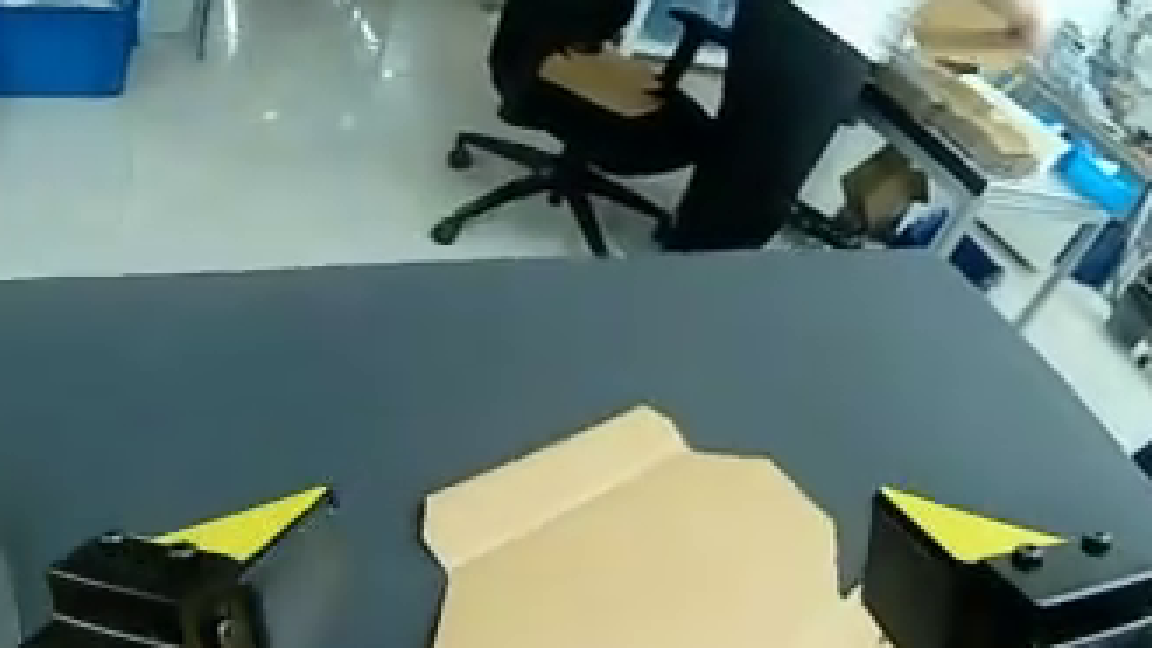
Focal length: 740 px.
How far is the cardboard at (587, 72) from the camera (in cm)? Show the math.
Physical span ≈ 29.0 cm
Edges: (547, 59), (660, 97)
Apparent span = √((660 - 547)² + (97 - 59)²) = 119 px
Depth = focal length · physical span / apparent span = 740 · 29.0 / 119 = 180.3 cm
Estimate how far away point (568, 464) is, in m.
0.421
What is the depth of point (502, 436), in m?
0.420
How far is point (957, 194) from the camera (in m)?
1.396
